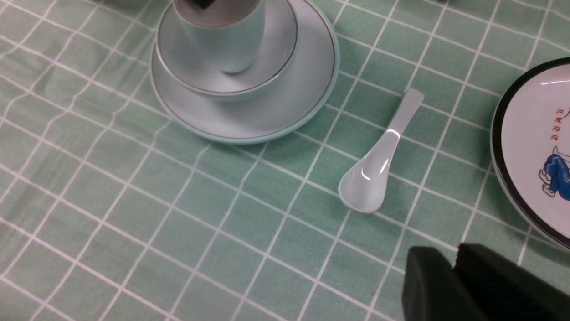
Q1. Which object lies further away from the lens, pixel (522, 302) or pixel (307, 131)? Tell me briefly.
A1. Pixel (307, 131) is farther.

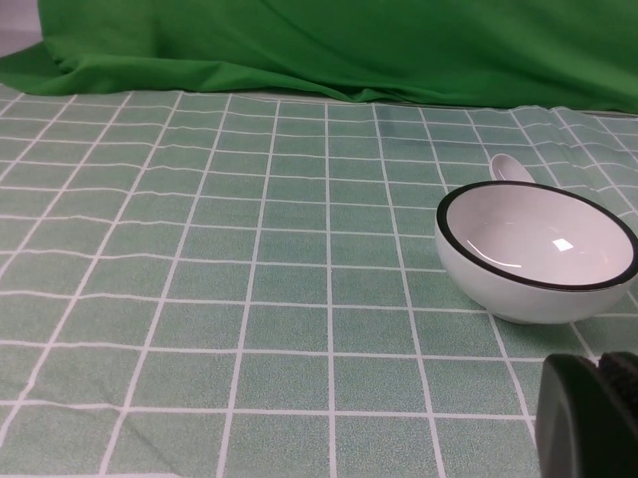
Q2. Which object lies further away from the lens, pixel (570, 175) or pixel (516, 435)? Tell me briefly.
A2. Pixel (570, 175) is farther.

